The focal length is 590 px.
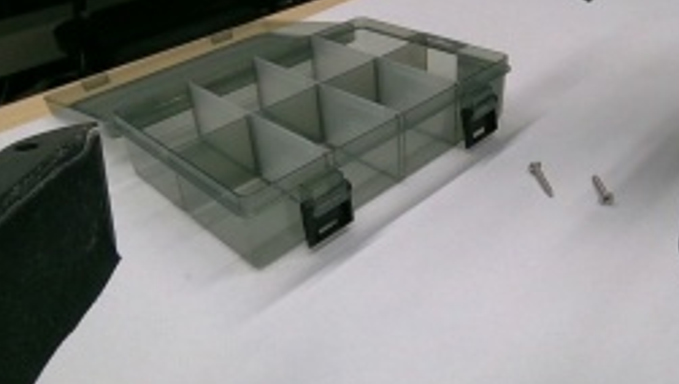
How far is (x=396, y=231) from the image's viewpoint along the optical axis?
28.8 cm

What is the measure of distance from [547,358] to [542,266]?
1.98 inches

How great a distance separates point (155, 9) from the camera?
1.373m

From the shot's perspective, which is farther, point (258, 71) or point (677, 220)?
point (258, 71)

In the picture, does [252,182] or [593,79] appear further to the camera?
[593,79]

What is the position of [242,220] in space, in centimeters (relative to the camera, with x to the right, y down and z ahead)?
(-4.3, 1.2, 26.4)

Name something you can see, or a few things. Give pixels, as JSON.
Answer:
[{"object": "box", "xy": [298, 123]}]

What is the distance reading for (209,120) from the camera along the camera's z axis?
13.69 inches

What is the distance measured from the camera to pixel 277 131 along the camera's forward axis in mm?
298

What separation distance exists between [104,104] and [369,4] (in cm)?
29.3

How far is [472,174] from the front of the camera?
321mm

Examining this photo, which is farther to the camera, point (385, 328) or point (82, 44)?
point (82, 44)

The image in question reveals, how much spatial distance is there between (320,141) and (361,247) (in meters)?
0.096

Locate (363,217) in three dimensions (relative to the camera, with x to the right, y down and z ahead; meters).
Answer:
(0.013, 0.012, 0.298)

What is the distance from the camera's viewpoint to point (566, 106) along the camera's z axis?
0.376 meters

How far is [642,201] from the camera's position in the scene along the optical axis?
0.948ft

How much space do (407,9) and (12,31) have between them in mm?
1352

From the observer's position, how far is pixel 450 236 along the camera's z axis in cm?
28.0
